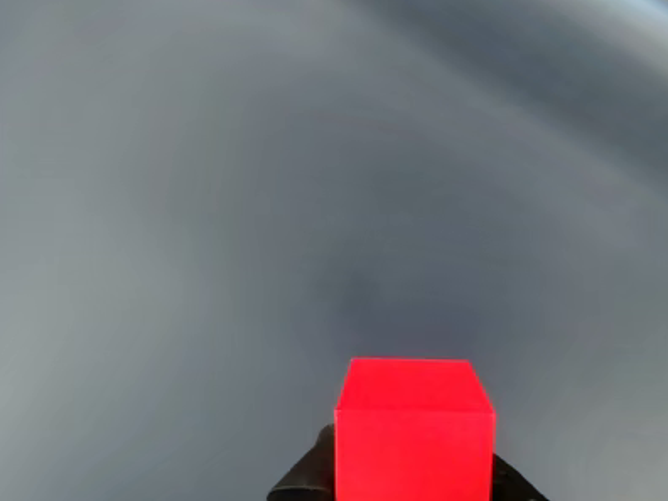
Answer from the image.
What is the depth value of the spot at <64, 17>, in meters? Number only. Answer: 0.212
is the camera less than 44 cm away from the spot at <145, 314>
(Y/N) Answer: Y
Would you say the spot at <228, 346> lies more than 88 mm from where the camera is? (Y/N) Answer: Y
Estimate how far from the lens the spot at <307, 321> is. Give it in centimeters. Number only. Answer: 19.4
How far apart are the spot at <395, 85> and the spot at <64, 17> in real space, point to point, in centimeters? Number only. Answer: 15.1
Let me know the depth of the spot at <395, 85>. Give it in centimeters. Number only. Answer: 18.7
